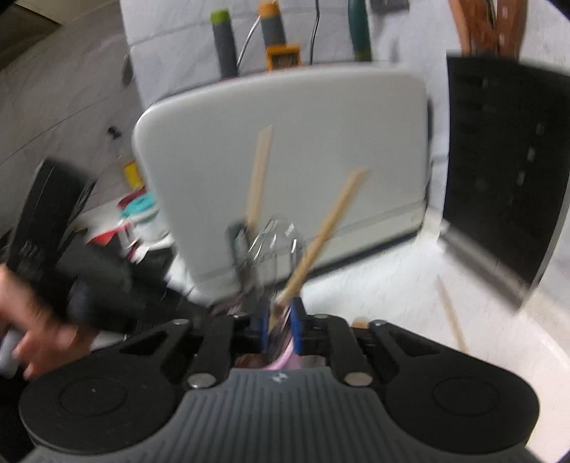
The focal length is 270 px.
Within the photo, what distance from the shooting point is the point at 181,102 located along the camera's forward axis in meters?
0.218

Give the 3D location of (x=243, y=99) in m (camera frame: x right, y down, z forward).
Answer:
(-0.038, -0.138, 0.235)

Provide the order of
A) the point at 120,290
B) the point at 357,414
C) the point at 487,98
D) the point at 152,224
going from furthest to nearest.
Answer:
1. the point at 152,224
2. the point at 487,98
3. the point at 120,290
4. the point at 357,414

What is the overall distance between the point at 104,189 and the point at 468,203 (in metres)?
0.988

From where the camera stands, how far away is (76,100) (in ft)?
1.910

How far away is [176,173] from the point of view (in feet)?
0.823

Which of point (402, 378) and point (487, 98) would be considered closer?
point (402, 378)

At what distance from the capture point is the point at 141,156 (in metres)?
0.230

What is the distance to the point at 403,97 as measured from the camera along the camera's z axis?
11.07 inches

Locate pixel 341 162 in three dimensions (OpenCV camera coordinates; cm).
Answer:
(7.1, -9.2, 30.5)

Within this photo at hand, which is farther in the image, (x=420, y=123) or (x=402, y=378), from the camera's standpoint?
(x=420, y=123)

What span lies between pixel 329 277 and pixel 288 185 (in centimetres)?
15.4

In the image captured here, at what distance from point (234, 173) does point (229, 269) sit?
124mm

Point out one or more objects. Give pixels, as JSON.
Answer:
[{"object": "leaning chopstick", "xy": [321, 235]}]

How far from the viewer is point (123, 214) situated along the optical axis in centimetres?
52.2

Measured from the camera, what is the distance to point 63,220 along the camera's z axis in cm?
10.5

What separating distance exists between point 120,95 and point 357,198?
2.585 ft

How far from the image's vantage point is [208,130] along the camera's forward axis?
0.240 m
